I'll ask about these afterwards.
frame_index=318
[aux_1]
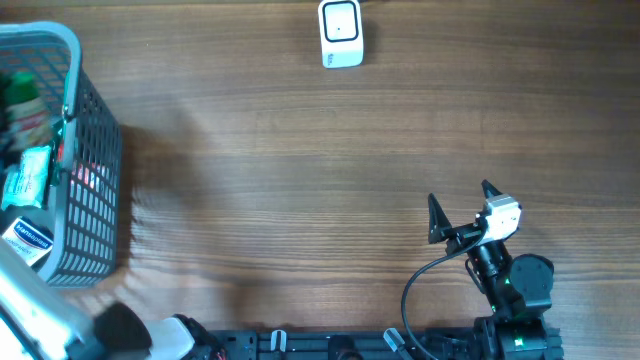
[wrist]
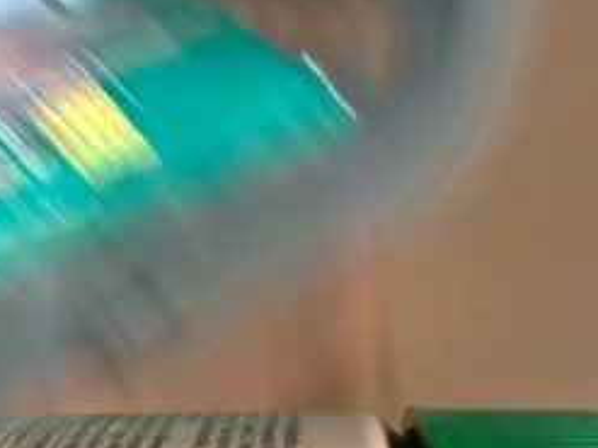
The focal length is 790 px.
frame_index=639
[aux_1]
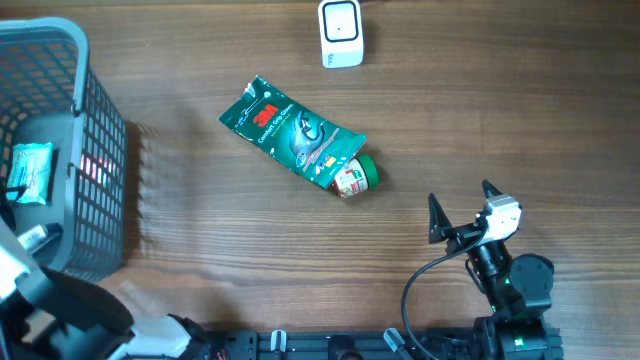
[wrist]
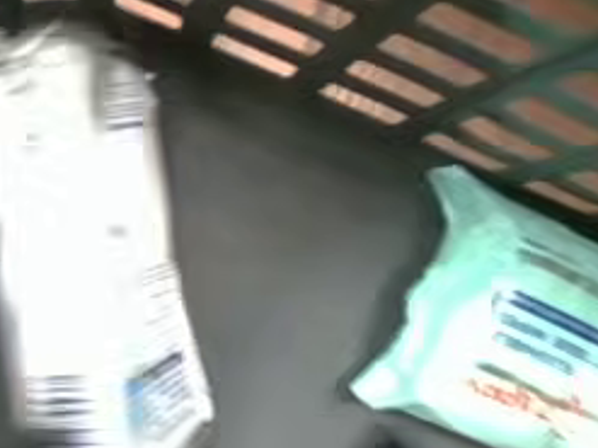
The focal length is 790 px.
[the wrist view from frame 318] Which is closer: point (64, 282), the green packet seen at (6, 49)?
point (64, 282)

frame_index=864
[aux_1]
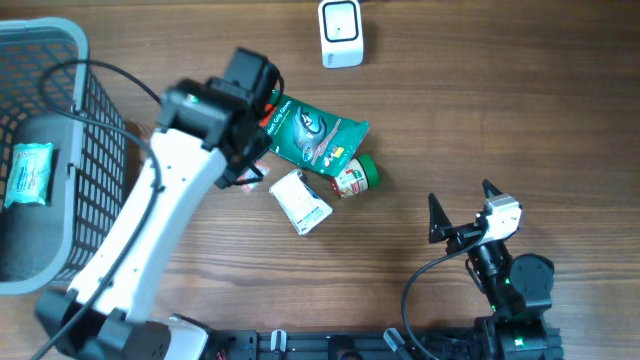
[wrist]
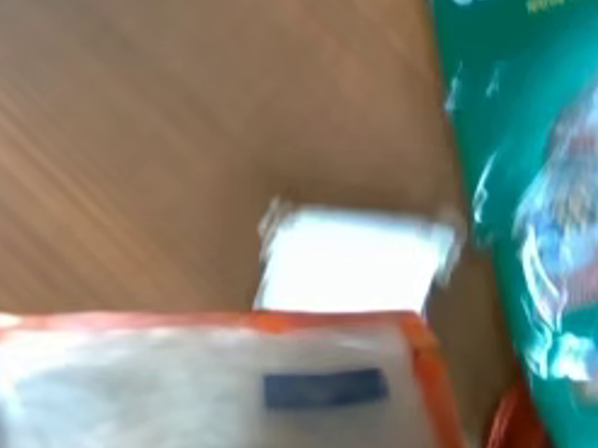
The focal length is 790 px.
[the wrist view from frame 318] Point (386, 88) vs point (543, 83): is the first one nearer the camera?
yes

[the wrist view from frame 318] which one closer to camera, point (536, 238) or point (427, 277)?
point (536, 238)

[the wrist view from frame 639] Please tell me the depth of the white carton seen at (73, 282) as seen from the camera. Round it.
about 8 inches

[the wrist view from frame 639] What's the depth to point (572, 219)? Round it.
about 10 inches

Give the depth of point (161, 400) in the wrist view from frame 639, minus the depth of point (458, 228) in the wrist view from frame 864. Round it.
-4 inches

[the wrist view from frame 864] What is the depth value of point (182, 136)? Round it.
about 12 inches

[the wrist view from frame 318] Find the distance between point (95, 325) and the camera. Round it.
about 8 inches

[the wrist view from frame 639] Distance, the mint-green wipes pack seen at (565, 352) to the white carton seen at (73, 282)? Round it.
about 6 inches

